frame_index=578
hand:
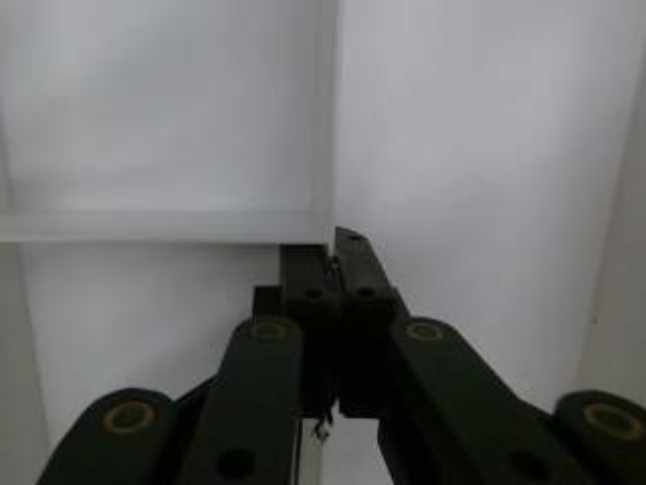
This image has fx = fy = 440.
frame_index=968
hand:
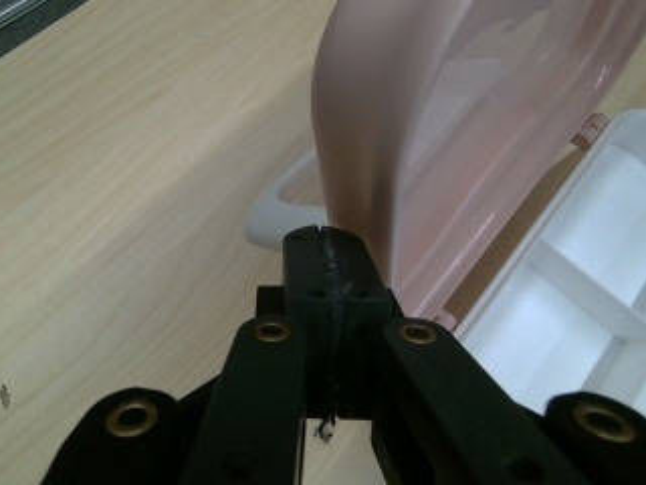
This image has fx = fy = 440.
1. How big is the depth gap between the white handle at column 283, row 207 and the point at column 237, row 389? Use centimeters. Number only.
27
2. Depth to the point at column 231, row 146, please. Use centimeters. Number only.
35
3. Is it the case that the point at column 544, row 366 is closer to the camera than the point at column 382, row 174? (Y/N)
N
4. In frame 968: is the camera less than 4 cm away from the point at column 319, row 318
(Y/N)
N
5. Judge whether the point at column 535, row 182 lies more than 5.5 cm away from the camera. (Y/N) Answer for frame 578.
Y
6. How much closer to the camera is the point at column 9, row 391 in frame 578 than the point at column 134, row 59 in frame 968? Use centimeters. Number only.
25
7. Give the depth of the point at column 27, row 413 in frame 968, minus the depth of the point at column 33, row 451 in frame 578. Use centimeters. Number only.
15
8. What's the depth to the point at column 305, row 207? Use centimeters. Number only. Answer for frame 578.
11
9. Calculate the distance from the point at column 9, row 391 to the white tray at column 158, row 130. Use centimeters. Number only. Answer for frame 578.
8
